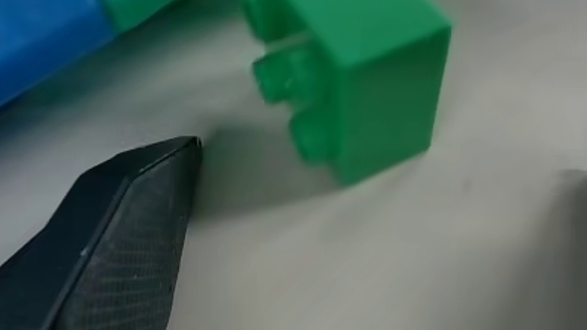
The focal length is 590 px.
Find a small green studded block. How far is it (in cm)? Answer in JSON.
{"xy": [354, 38], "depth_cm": 8.2}
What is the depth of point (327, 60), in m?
0.082
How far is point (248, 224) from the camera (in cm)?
9.9
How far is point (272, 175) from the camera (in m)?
0.104
